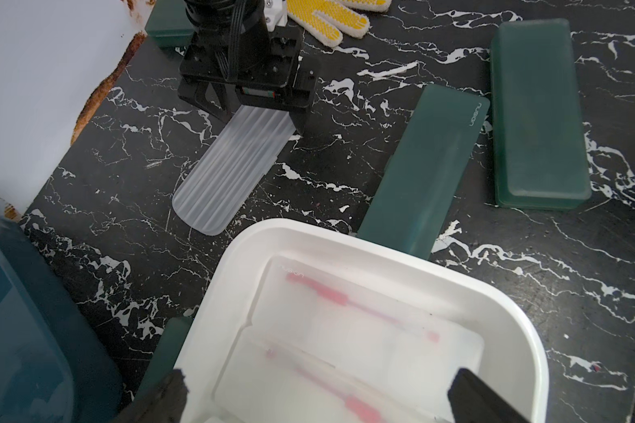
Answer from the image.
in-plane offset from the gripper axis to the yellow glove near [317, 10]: 0.004 meters left, 0.170 meters up
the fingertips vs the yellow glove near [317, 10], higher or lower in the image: lower
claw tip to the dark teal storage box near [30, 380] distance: 0.421 meters
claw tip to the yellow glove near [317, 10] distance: 0.442 meters
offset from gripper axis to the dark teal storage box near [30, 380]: 0.338 meters left, 0.203 meters down
